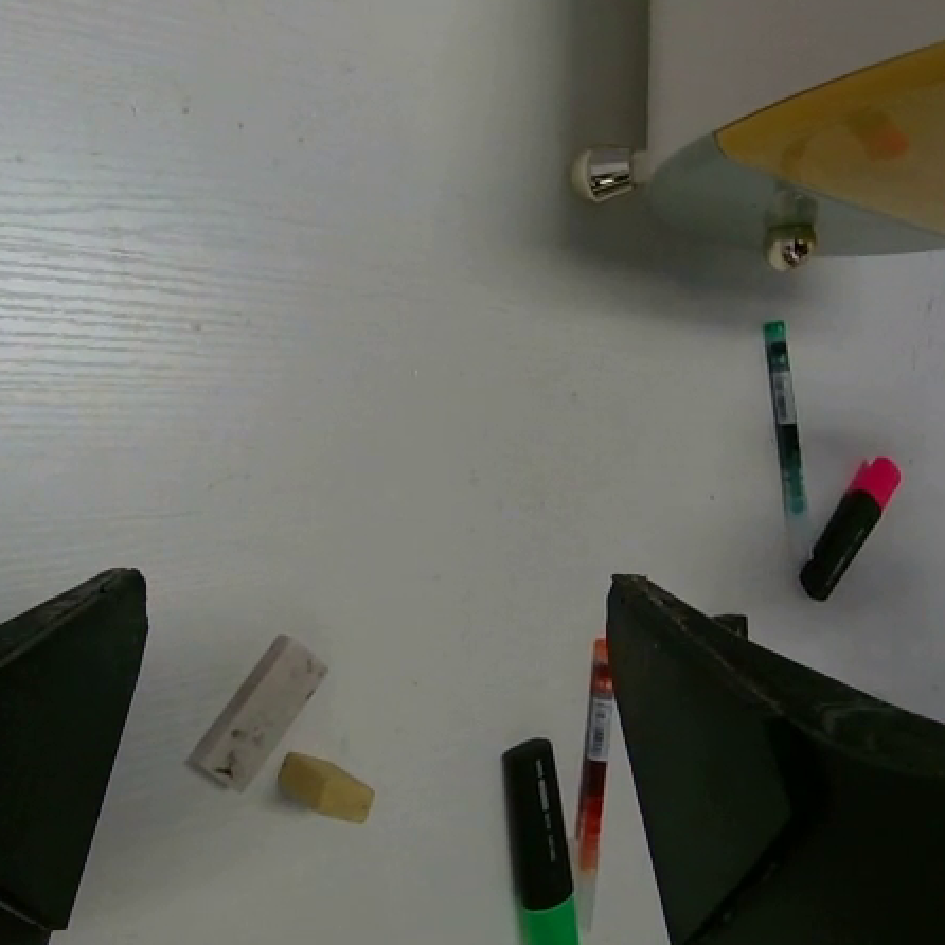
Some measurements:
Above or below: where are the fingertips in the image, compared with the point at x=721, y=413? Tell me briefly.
The fingertips appear below the point at x=721, y=413 in the image.
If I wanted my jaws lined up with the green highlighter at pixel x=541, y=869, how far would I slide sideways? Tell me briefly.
About 6.8 cm right, I think.
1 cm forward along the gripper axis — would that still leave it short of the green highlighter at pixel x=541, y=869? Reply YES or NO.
YES.
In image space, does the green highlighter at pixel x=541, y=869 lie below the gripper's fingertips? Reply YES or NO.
YES.
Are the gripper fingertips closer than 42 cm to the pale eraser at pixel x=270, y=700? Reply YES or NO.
YES.
